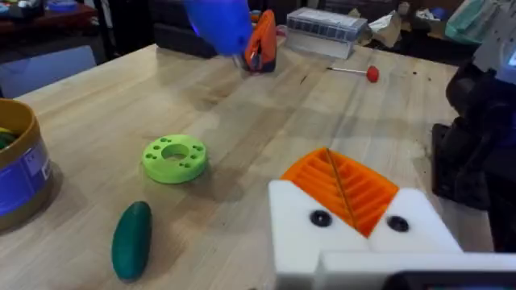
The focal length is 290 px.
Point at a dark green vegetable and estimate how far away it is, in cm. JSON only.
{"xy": [131, 240], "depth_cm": 28.6}
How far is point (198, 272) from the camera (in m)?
0.30
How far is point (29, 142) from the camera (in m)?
0.30
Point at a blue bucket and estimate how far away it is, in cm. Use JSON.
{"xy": [19, 174], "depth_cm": 29.5}
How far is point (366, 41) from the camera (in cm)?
146.5
